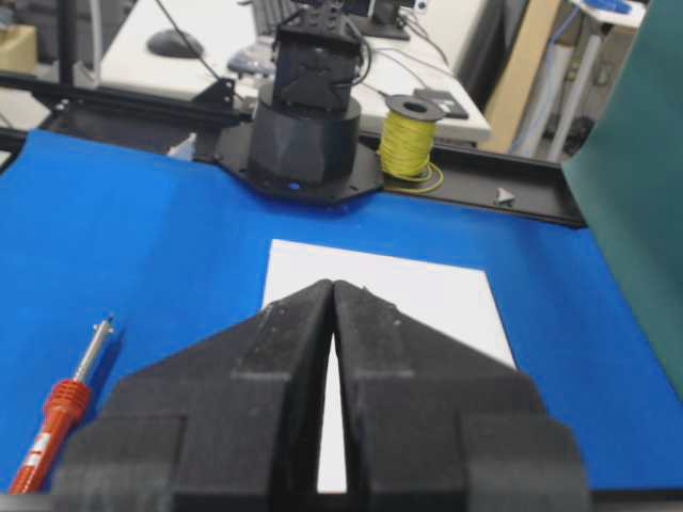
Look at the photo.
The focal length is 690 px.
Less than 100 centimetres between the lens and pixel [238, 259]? Yes
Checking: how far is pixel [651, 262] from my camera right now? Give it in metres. 0.632
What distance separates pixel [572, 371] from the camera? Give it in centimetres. 55.4
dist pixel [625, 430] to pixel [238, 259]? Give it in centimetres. 33.4
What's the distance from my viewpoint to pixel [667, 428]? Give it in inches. 20.3
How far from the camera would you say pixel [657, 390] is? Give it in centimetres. 55.4
